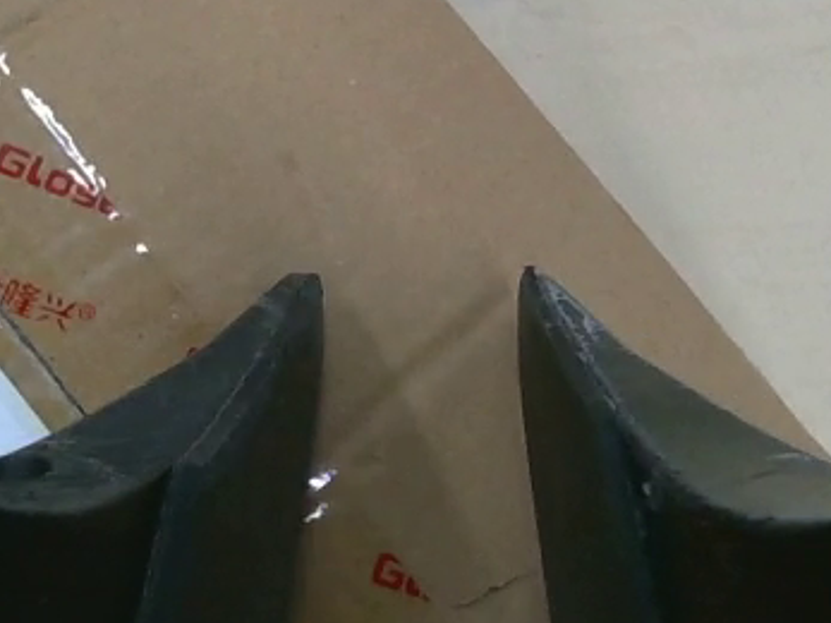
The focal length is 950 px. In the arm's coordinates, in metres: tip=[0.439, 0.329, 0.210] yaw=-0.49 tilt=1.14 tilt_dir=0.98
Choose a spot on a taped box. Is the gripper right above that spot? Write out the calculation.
Taped box: pixel (80, 63)
Spot straight below the gripper: (405, 297)
Error right in the image ≈ -0.053 m
Error up in the image ≈ 0.036 m
Image right, in the arm's axes = (cos(yaw), sin(yaw)) = (cos(-0.49), sin(-0.49)) = (0.882, -0.471)
Image up, in the arm's axes = (-sin(yaw), cos(yaw)) = (0.471, 0.882)
Move = error right * image right + error up * image up = -0.053 * (0.882, -0.471) + 0.036 * (0.471, 0.882) = (-0.030, 0.057) m
New position = tip + move = (0.439, 0.329) + (-0.030, 0.057) = (0.409, 0.386) m
Length of the move = sqrt((-0.030)^2 + 0.057^2) = 0.064 m
Lined up (within 0.02 m)? 0.064 >= 0.02, so no
